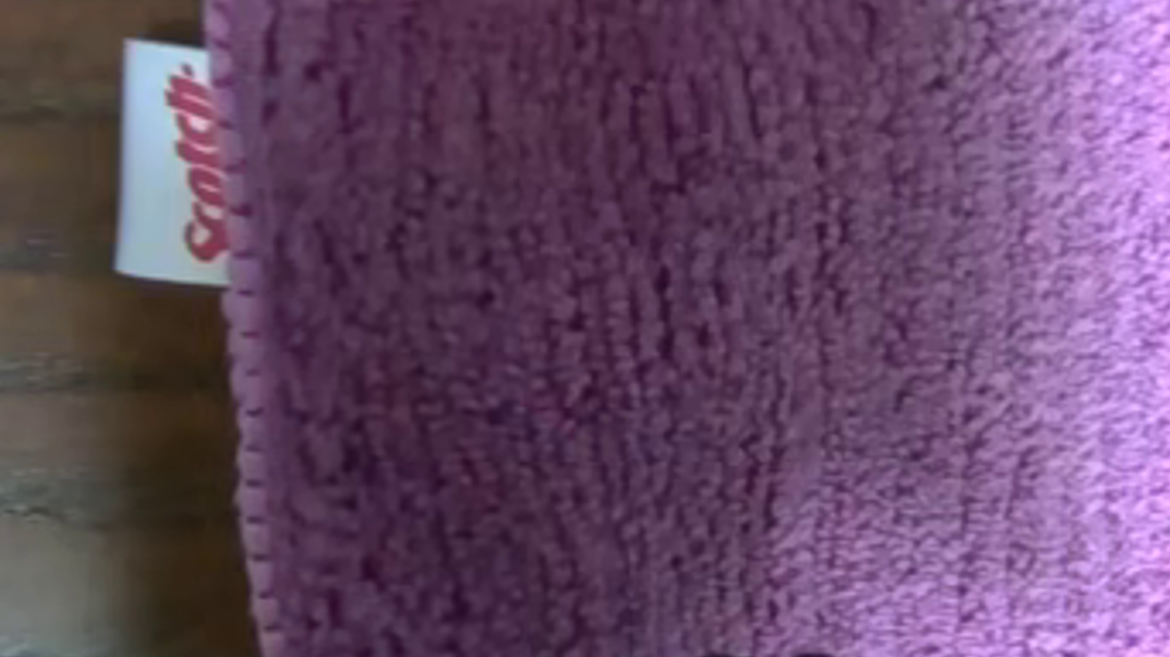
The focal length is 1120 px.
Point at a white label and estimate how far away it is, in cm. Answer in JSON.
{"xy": [169, 159], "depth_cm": 9.8}
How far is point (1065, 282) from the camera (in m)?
0.128
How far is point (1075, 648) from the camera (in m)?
0.131
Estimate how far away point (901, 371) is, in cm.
12.2
